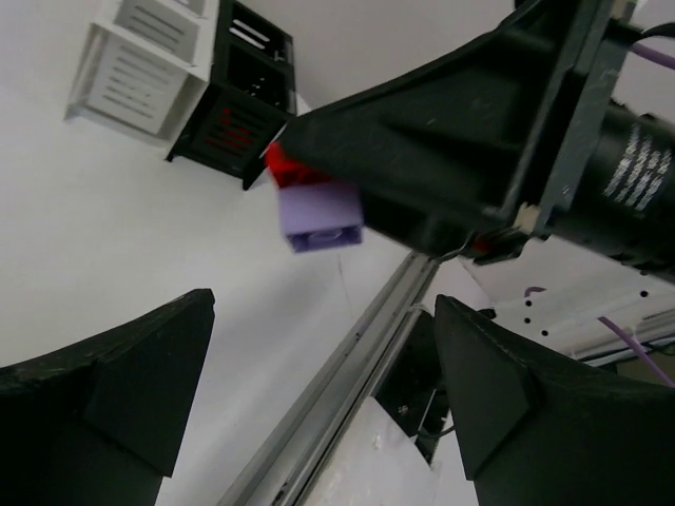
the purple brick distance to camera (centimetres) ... 16
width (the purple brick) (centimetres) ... 3
